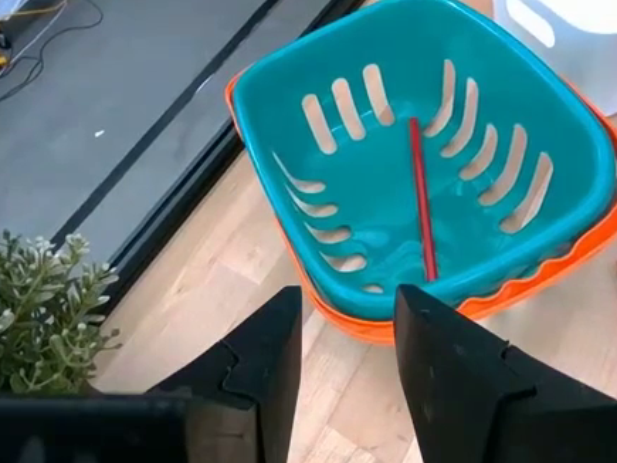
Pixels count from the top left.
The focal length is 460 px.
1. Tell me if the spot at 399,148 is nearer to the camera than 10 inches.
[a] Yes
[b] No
b
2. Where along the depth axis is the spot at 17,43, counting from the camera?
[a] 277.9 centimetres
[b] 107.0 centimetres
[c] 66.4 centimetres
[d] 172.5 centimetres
a
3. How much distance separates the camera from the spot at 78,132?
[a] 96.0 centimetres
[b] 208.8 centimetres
b
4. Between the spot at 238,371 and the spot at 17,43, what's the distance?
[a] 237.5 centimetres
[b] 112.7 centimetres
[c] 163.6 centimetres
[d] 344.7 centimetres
d
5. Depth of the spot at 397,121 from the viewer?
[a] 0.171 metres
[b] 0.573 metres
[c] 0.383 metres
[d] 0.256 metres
c
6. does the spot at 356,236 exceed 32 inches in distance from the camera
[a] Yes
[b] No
b
